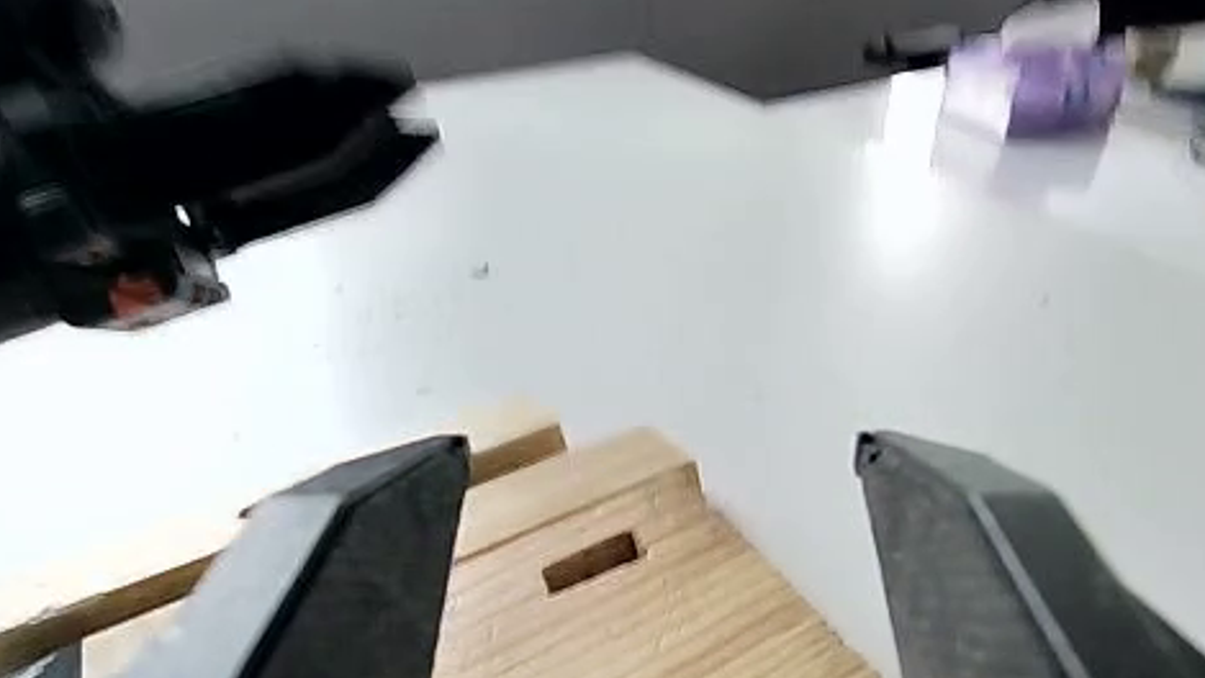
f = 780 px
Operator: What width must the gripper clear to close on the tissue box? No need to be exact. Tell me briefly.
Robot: 0.08 m
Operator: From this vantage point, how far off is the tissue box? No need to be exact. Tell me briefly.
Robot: Maybe 0.66 m.
